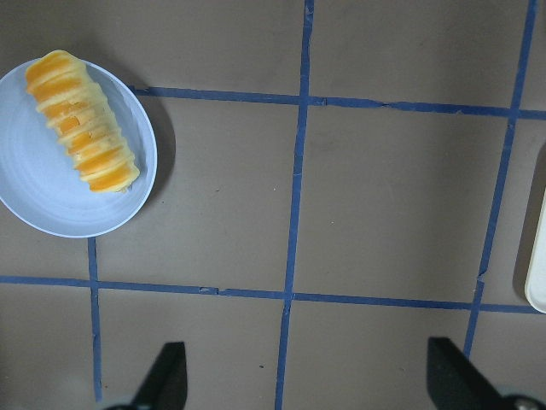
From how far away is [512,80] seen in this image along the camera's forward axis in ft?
1.434

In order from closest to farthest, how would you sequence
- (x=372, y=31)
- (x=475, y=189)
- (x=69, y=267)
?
(x=372, y=31) → (x=475, y=189) → (x=69, y=267)

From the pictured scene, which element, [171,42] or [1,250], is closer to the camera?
[171,42]

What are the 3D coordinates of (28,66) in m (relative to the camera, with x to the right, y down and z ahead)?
(-0.264, -0.144, 0.415)

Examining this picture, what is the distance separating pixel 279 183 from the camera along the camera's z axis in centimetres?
46.7

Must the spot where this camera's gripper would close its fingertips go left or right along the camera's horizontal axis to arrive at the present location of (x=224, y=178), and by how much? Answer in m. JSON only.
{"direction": "left", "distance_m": 0.074}

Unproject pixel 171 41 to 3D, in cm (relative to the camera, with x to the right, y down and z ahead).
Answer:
(-11.8, -17.7, 43.3)

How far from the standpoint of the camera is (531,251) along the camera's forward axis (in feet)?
1.585

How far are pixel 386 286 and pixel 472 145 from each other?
197mm

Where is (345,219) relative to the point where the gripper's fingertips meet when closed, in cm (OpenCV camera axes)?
(7.0, -3.9, 31.7)

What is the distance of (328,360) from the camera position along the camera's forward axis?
0.521m

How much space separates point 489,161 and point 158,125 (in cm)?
38.6

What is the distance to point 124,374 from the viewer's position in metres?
0.531

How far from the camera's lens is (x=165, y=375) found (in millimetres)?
120

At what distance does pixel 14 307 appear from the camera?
0.510 meters

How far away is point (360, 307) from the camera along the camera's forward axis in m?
0.503

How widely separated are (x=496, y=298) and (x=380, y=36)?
0.351m

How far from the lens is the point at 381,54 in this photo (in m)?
0.432

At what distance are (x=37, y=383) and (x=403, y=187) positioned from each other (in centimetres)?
55.2

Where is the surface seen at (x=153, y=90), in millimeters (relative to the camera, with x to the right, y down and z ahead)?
(-140, -126, 445)

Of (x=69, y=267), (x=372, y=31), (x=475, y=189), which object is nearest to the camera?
(x=372, y=31)

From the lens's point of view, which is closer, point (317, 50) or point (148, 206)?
point (317, 50)

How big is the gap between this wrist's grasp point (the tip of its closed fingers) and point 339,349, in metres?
0.388

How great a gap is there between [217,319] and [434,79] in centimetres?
39.0

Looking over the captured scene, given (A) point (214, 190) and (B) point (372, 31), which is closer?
(B) point (372, 31)

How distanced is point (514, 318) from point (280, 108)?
39.9 centimetres

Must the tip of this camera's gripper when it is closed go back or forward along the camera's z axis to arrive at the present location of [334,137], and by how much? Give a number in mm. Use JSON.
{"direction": "forward", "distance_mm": 294}
